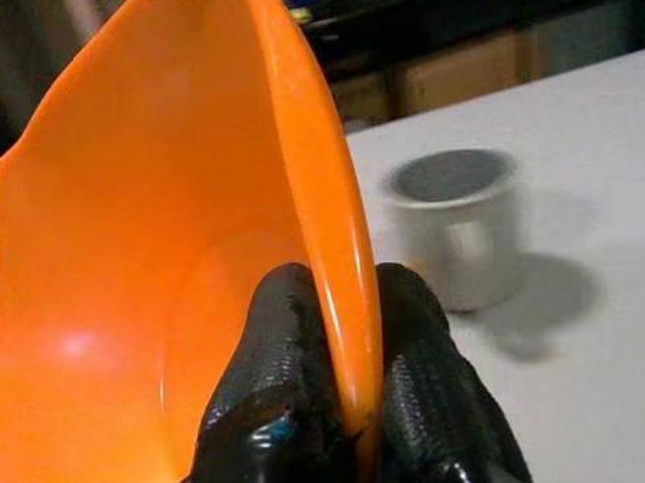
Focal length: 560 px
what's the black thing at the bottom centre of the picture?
It's the pair of gripper fingers.
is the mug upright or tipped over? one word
Upright
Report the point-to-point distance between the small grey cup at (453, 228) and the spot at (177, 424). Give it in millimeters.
196 mm
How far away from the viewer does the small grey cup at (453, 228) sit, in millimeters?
323 mm
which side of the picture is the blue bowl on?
There's a bowl on the left, but it's orange, not blue.
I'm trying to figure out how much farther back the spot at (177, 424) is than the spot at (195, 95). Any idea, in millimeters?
43 mm
